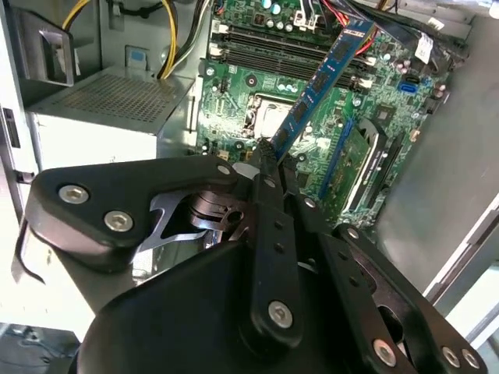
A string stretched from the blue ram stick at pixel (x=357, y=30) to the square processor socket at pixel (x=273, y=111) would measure 7.3 inches.
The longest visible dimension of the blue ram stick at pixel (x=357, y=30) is 2.9 inches.
